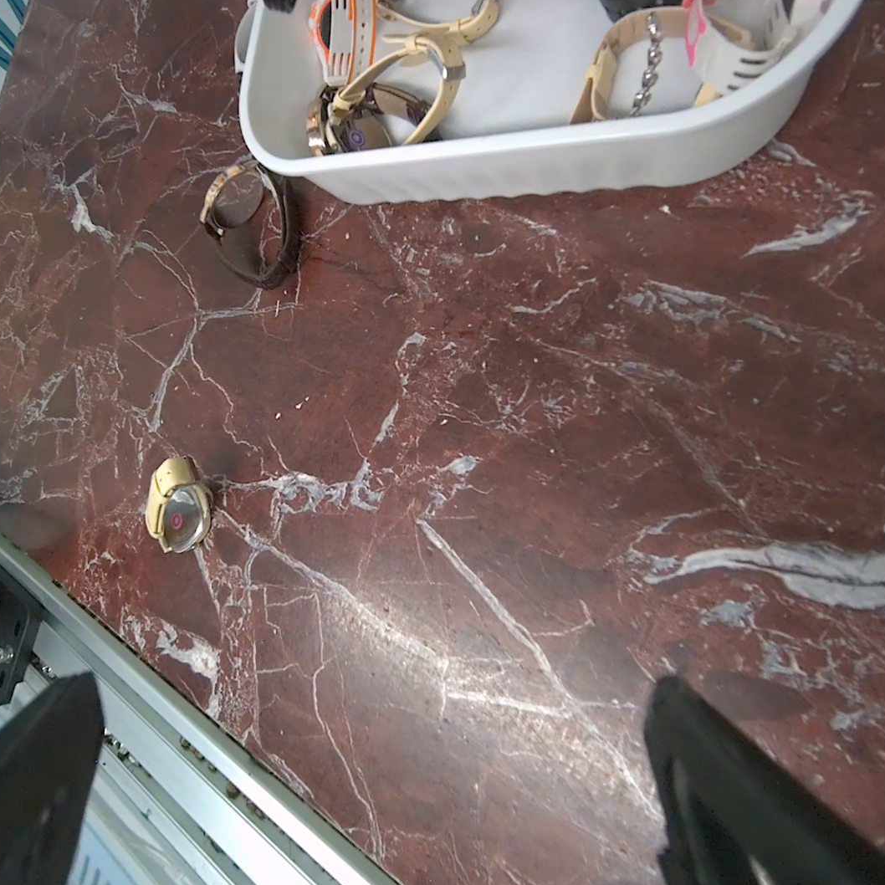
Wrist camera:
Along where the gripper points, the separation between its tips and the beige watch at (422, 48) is 225 mm.
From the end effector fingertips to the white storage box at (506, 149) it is 174 mm.
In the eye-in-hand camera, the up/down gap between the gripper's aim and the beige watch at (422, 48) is 100 mm up.
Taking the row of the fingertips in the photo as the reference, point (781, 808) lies below it.
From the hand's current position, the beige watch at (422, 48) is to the right.
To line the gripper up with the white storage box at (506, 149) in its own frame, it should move 50 mm right and 67 mm up.
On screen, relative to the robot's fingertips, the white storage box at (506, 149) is higher.
